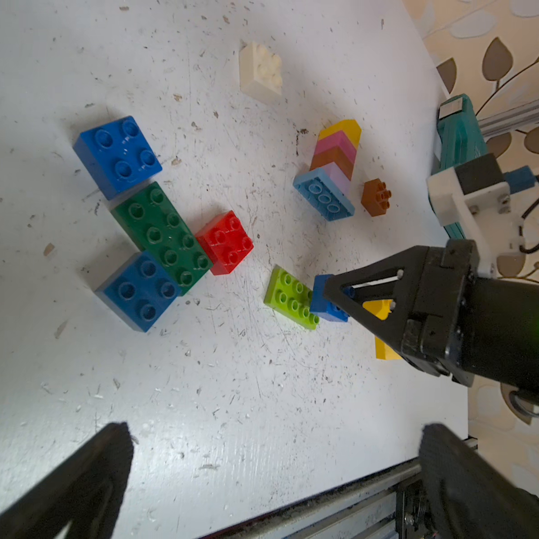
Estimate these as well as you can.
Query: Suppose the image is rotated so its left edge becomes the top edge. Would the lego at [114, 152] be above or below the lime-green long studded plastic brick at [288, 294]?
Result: Above.
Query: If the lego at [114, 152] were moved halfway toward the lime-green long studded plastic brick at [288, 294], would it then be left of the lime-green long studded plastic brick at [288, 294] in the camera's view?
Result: Yes.
